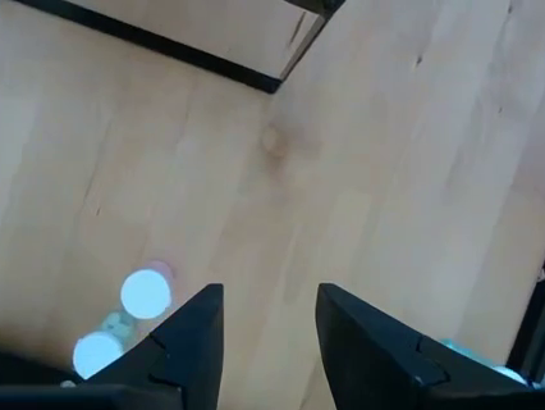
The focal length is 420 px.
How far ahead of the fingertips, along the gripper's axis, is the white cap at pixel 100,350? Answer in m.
Looks like 0.094 meters.
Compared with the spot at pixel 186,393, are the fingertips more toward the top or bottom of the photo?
The fingertips are closer to the top edge than the spot at pixel 186,393.
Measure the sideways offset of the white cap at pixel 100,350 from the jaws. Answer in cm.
Around 8.2 centimeters to the left.
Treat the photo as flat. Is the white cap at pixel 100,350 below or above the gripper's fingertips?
The white cap at pixel 100,350 appears below the gripper's fingertips in the photo.
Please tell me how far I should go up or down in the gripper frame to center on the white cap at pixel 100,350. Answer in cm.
Move 8.1 centimeters down.
